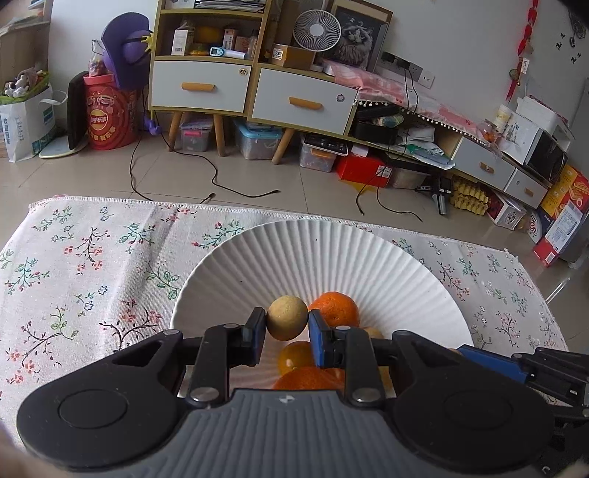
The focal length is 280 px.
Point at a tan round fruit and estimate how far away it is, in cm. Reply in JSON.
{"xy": [287, 318], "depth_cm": 14.0}
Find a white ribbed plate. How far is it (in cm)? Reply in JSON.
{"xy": [323, 254], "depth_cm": 22.6}
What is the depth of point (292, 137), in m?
1.058
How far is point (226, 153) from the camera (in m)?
1.070
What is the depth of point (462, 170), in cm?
108.2
